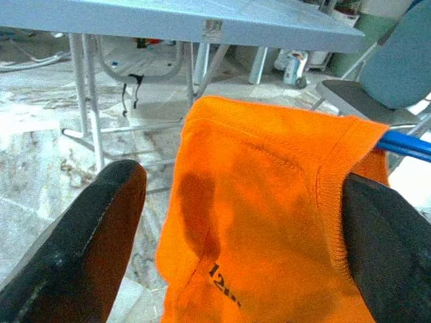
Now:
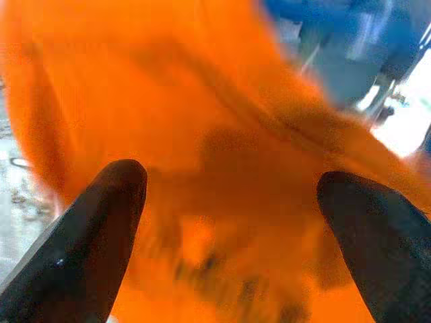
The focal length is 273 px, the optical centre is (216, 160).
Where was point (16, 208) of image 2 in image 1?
[65, 173]
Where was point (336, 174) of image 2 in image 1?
on the gripper
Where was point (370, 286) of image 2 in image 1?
on the gripper
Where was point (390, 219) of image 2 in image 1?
on the gripper
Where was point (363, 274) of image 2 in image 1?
on the gripper
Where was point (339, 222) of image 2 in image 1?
on the gripper
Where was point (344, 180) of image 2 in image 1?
on the gripper
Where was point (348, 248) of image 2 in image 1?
on the gripper
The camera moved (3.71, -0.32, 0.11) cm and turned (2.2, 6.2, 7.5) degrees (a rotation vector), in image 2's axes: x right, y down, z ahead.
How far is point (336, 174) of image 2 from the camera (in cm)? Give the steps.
In image 1: it moves with the camera, so can't triangulate
Depth by eye ≈ 9.0 cm
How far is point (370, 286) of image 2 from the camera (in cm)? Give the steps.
In image 1: it moves with the camera, so can't triangulate
Depth by eye ≈ 7.2 cm
